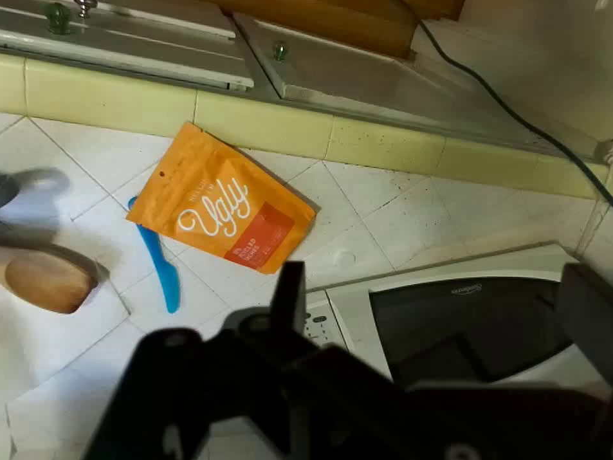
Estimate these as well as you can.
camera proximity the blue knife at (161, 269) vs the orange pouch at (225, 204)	the orange pouch
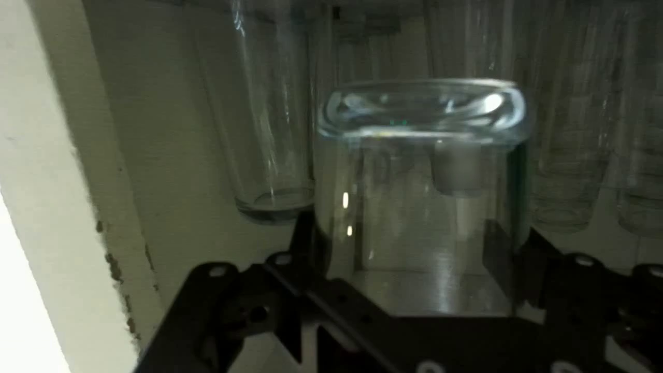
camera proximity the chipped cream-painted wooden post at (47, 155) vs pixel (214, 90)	the chipped cream-painted wooden post at (47, 155)
